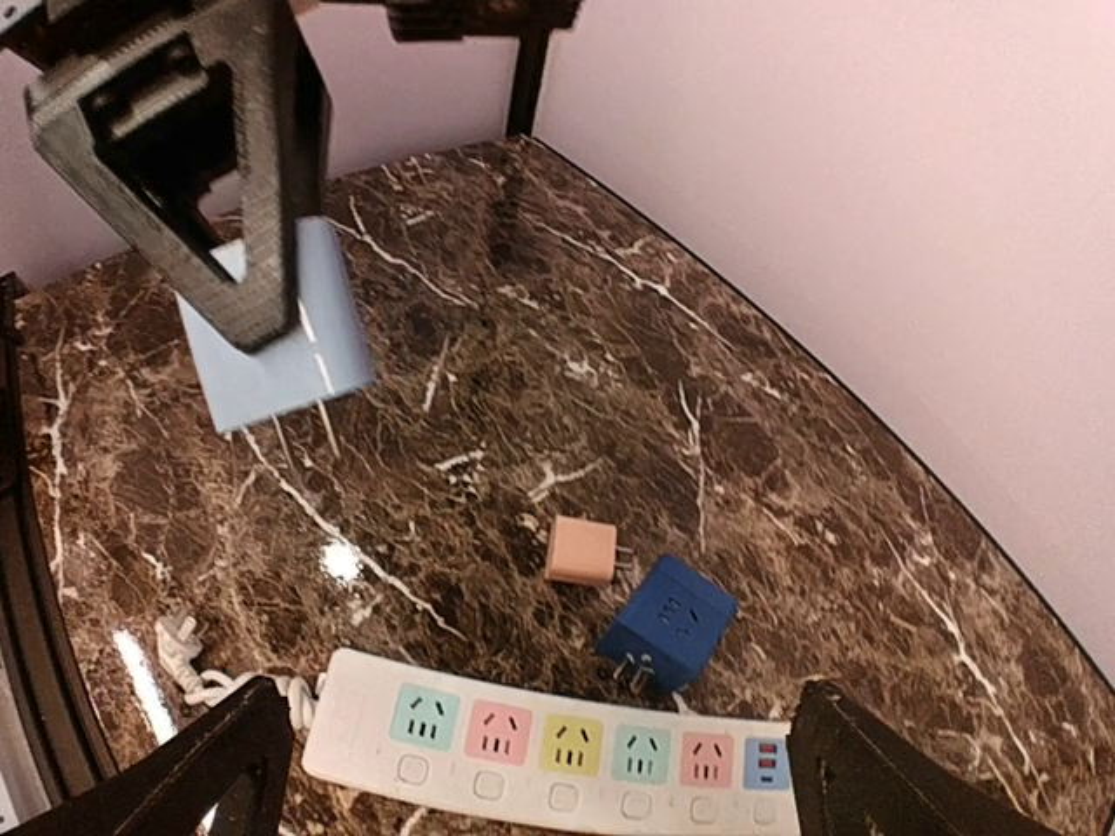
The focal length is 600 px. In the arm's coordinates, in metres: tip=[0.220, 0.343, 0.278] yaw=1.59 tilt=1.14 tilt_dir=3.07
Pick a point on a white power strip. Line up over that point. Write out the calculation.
White power strip: pixel (420, 735)
Where the gripper would land: (462, 793)
Error right in the image: about -0.024 m
Error up in the image: about 0.031 m
Image right, in the arm's axes = (cos(yaw), sin(yaw)) = (cos(1.59), sin(1.59)) = (-0.019, 1.000)
Image up, in the arm's axes = (-sin(yaw), cos(yaw)) = (-1.000, -0.019)
Move = error right * image right + error up * image up = -0.024 * (-0.019, 1.000) + 0.031 * (-1.000, -0.019) = (-0.031, -0.025) m
Target = tip + move = (0.220, 0.343) + (-0.031, -0.025) = (0.189, 0.318) m
Length of the move = sqrt((-0.031)^2 + (-0.025)^2) = 0.040 m
Lined up to begin with (within 0.02 m)? 0.040 >= 0.02, so no
